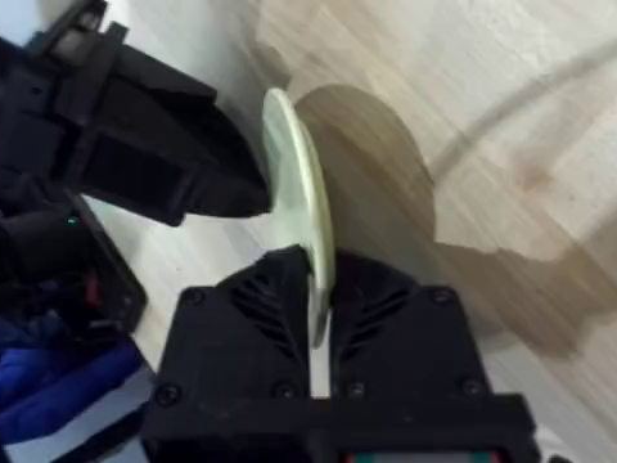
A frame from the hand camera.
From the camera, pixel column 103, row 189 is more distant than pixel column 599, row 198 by 4cm.
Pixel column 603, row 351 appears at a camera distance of 17cm.
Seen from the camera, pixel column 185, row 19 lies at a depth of 27cm.
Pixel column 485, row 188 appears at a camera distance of 18cm.
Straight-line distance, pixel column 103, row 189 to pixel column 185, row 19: 13cm.
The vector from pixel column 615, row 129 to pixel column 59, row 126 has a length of 19cm.
